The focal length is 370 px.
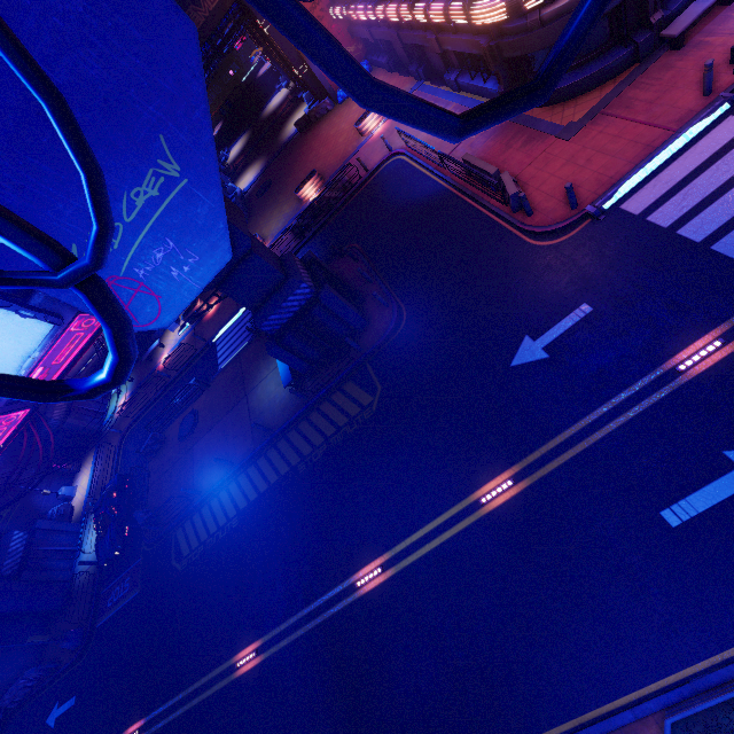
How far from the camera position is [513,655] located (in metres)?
8.99

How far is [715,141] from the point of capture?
11.2 metres

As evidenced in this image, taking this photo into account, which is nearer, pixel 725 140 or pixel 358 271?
pixel 725 140

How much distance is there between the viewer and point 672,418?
9.05m

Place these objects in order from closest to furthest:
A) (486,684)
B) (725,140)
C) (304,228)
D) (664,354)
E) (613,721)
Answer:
(613,721), (486,684), (664,354), (725,140), (304,228)

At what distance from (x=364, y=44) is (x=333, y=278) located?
25546 mm

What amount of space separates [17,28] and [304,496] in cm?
1487

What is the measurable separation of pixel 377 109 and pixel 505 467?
36.5ft

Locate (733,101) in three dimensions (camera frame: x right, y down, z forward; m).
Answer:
(11.28, -8.17, 11.30)

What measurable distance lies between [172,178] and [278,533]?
43.5ft

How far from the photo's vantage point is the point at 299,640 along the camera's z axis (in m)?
12.6

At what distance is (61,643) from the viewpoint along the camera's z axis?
2019cm

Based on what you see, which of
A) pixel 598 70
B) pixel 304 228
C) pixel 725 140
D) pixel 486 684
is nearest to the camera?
pixel 486 684

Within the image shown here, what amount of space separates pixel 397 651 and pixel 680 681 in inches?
260

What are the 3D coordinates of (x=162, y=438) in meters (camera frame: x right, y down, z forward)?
(-13.74, 4.81, 24.62)

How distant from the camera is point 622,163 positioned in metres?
12.6

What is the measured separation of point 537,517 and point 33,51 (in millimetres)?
14990

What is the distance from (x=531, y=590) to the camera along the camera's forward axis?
30.6ft

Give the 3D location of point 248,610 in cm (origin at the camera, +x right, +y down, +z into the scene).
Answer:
(-471, 968, 1457)

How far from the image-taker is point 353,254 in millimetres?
20344

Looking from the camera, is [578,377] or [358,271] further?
[358,271]

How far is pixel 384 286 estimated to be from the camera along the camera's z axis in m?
17.6

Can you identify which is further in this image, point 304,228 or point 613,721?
point 304,228
